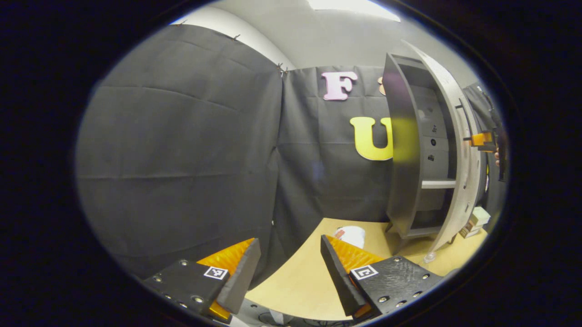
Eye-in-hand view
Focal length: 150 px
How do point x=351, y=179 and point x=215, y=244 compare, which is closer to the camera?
point x=215, y=244
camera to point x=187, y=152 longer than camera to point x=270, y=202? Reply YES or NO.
NO
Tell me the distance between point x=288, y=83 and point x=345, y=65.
about 0.619 m
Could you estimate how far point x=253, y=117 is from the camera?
about 0.936 m
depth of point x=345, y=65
about 1.023 m
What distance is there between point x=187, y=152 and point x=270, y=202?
about 0.733 m
